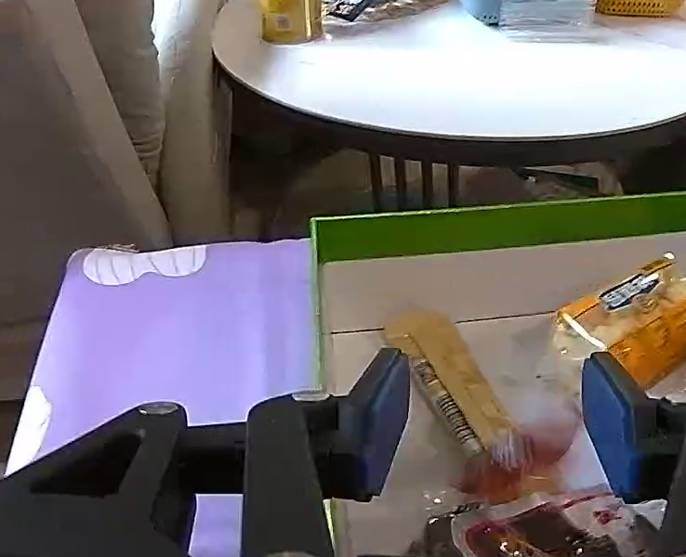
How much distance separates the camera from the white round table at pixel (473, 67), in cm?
77.9 centimetres
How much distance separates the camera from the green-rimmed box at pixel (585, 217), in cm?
29.6 centimetres
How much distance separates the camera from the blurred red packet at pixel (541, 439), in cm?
27.2 centimetres
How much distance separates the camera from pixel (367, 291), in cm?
31.4 centimetres
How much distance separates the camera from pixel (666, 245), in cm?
30.7 centimetres
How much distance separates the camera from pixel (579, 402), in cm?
28.0 centimetres
